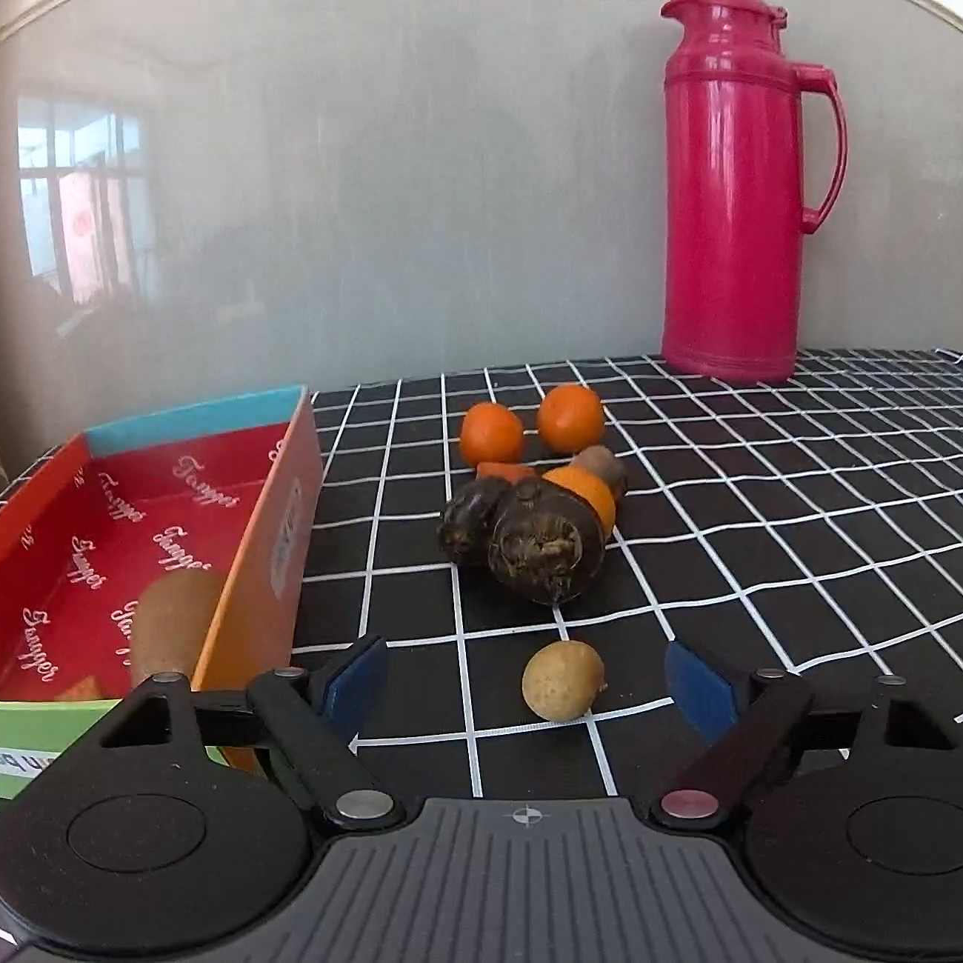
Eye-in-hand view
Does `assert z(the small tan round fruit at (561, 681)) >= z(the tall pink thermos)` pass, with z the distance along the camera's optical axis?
No.
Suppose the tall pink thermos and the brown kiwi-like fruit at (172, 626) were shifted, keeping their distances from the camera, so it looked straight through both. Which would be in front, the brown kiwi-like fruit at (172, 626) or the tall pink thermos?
The brown kiwi-like fruit.
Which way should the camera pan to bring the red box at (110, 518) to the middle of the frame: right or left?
Left.
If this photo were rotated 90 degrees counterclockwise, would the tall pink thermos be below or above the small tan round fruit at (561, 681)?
Above.
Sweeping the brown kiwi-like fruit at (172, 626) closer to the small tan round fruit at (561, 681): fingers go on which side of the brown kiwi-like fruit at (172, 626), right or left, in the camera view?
Left.
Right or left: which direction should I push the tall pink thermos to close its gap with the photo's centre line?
Left.
